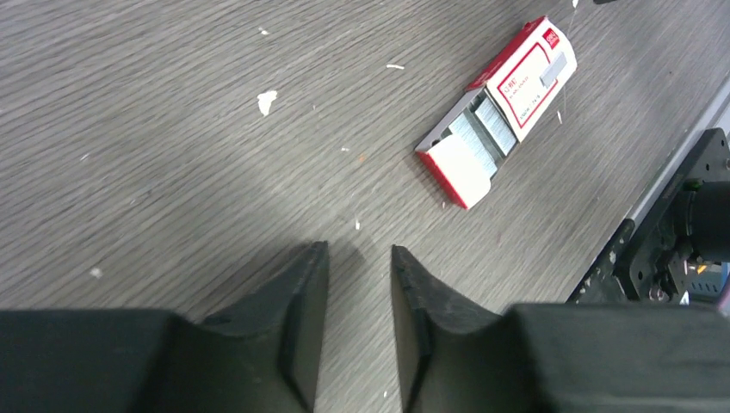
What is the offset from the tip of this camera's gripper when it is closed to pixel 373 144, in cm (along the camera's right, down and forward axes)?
(0.6, -4.7, 1.8)

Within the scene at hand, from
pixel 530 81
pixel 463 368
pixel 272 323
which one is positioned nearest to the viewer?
pixel 463 368

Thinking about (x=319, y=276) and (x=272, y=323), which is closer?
(x=272, y=323)

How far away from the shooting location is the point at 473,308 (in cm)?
8.4

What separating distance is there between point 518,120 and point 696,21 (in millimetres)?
294

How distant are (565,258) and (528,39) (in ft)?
0.436

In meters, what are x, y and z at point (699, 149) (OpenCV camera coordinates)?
(0.288, -0.051, 0.316)

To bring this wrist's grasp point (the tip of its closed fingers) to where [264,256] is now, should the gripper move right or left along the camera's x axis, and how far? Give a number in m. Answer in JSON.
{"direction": "left", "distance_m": 0.036}

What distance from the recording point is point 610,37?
26.6cm

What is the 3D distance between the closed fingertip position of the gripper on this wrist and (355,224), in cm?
1.7

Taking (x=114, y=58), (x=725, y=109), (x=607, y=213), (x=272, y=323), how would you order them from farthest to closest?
1. (x=725, y=109)
2. (x=607, y=213)
3. (x=114, y=58)
4. (x=272, y=323)

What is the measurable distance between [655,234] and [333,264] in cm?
25.3

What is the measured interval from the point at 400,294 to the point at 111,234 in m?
0.095

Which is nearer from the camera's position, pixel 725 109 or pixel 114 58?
pixel 114 58

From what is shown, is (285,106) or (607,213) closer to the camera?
(285,106)

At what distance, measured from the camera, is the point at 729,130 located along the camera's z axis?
1.182 feet

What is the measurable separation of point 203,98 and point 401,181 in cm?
9.0

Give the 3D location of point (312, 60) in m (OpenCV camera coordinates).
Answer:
(-0.022, -0.062, 0.155)

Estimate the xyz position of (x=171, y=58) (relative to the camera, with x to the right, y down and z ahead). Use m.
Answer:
(-0.068, -0.053, 0.129)

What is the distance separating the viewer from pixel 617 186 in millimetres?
265

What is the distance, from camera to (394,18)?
0.575 feet

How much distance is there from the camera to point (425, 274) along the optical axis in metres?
0.108

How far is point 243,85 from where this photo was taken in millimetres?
141

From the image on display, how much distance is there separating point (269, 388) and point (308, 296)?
37 millimetres

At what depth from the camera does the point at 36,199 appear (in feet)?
0.363

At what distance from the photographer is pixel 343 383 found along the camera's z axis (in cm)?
15.8

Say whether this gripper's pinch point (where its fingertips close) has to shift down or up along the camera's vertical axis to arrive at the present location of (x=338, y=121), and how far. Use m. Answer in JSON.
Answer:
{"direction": "up", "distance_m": 0.055}
